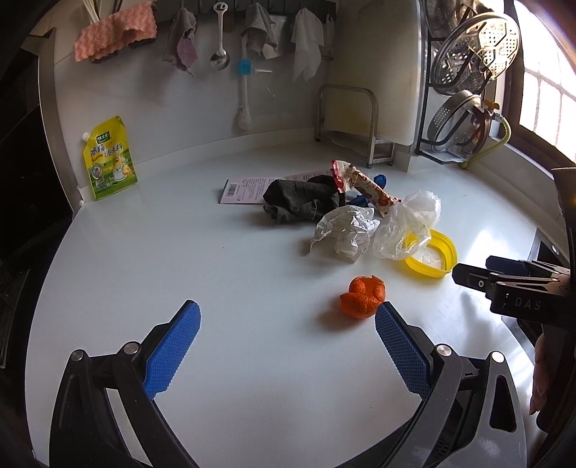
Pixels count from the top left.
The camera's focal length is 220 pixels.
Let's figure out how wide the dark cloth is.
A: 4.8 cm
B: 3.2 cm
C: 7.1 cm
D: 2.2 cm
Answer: A
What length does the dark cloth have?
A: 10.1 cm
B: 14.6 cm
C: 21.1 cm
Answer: A
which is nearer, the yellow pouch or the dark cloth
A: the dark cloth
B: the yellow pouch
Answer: A
